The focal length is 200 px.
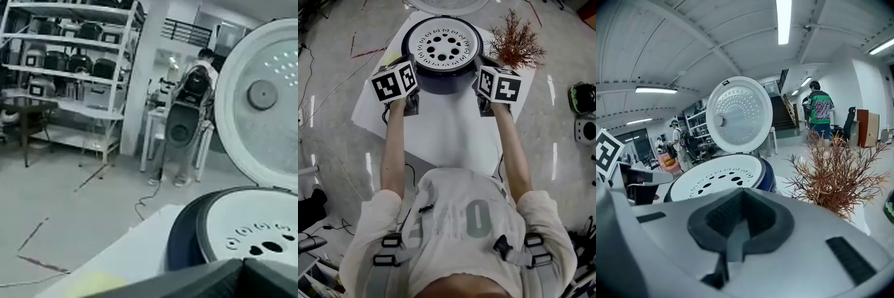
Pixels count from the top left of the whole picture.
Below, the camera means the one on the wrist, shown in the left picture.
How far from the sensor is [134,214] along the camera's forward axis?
5.980 ft

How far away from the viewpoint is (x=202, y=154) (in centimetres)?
247.3

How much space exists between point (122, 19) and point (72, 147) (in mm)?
1774

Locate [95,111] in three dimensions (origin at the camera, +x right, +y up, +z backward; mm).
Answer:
(-634, 432, -2526)

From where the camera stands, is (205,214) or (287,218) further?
(287,218)

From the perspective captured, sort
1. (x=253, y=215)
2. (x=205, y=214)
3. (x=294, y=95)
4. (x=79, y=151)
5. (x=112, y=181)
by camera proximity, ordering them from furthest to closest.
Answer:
1. (x=79, y=151)
2. (x=112, y=181)
3. (x=294, y=95)
4. (x=253, y=215)
5. (x=205, y=214)

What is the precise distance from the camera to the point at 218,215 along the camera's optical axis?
0.553 feet

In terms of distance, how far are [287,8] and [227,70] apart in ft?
11.161

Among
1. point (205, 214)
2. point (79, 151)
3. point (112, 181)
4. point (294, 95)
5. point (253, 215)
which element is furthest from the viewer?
point (79, 151)

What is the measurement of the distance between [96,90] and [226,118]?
8.491ft

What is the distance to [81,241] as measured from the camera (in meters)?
1.478

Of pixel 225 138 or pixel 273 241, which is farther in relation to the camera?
pixel 225 138

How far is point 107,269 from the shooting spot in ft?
1.120

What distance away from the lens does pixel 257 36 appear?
0.746 ft

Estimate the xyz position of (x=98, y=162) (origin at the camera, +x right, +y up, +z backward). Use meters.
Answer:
(-0.639, -0.162, -2.702)

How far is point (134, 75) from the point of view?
291.4 cm

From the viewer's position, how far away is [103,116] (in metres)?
2.321

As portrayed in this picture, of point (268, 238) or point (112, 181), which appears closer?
point (268, 238)

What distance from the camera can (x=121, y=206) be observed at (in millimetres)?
1914

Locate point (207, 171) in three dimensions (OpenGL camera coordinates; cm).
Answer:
(77.7, -30.9, -267.1)

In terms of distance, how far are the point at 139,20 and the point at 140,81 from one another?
803 mm

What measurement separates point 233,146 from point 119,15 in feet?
8.724

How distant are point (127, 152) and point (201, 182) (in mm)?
1255
